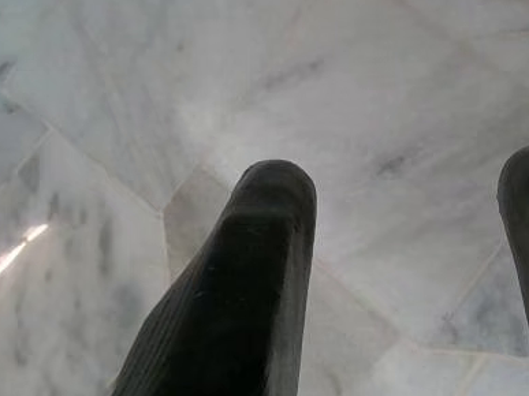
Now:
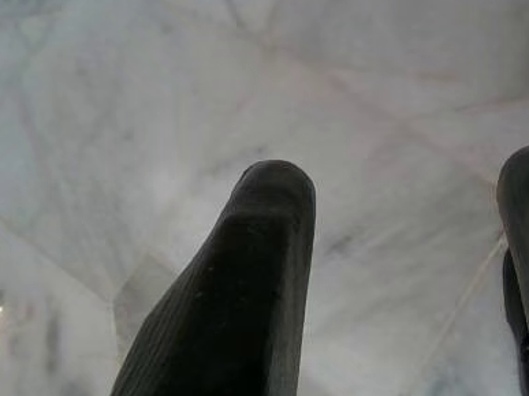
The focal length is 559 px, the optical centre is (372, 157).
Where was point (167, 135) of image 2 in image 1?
[220, 47]
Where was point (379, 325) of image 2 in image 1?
[428, 246]
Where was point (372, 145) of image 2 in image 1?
[430, 64]
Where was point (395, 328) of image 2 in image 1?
[444, 250]
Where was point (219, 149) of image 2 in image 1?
[272, 63]
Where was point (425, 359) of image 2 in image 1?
[473, 282]
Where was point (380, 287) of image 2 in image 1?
[431, 209]
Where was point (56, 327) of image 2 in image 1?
[109, 232]
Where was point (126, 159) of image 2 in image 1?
[178, 70]
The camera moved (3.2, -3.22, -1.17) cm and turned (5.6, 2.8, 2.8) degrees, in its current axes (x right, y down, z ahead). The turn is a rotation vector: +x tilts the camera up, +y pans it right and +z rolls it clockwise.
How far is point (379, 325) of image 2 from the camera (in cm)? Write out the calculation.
Match in image 1: (428, 246)
Lens distortion: small
Corrected for the turn = (428, 246) rotated by (-5.6, -2.8, -2.8) degrees = (407, 300)
Parallax in x = 407 - 379 = 28 px
Pixels from centre = 407 - 372 = 35 px
Depth = (focal length · move right - pixels from centre · move ahead) / parallax = (559 · 3.2 - 35 · (-1.17)) / 28 = (1788.8 - (-40.95)) / 28 = 1829.75 / 28 = 65.3 cm
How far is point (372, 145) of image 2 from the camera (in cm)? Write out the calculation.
Match in image 1: (430, 64)
Lens distortion: small
Corrected for the turn = (430, 64) rotated by (-5.6, -2.8, -2.8) degrees = (399, 118)
Parallax in x = 399 - 372 = 27 px
Pixels from centre = 399 - 372 = 27 px
Depth = (focal length · move right - pixels from centre · move ahead) / parallax = (559 · 3.2 - 27 · (-1.17)) / 27 = (1788.8 - (-31.59)) / 27 = 1820.39 / 27 = 67.4 cm
